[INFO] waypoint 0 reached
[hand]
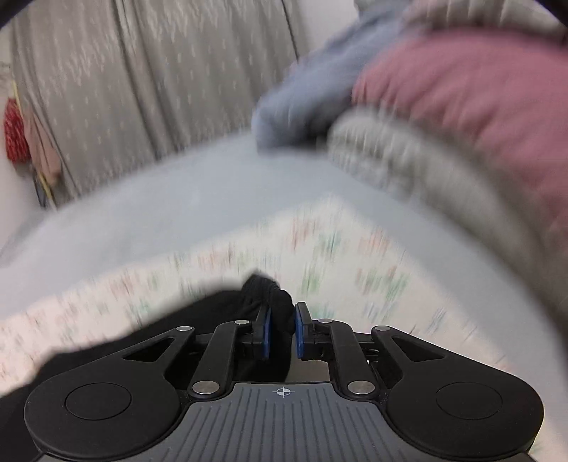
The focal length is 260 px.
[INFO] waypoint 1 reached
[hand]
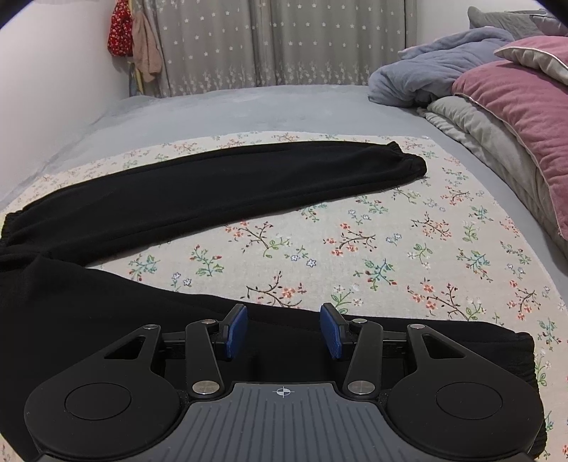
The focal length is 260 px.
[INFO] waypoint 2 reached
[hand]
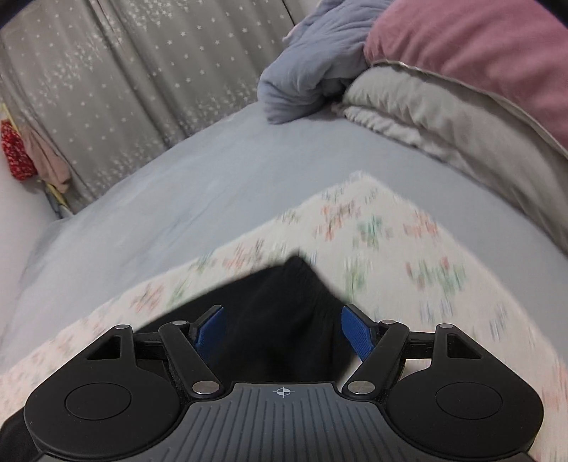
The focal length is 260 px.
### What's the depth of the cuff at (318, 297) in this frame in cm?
20.3 cm

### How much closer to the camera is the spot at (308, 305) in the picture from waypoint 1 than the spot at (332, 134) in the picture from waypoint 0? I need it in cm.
32.1 cm

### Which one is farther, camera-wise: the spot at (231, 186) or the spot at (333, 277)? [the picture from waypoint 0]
the spot at (231, 186)

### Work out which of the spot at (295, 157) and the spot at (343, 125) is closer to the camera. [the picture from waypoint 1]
the spot at (295, 157)

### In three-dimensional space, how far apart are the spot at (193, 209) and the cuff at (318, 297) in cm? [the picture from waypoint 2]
32.2 cm

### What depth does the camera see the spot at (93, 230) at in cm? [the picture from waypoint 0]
54.9 cm

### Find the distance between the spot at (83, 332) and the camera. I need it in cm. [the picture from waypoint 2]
31.0 cm

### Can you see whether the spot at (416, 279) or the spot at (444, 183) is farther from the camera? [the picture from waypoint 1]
the spot at (444, 183)

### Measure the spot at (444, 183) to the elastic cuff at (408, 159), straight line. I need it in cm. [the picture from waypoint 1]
6.8 cm

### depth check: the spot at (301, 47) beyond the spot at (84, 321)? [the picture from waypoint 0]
yes

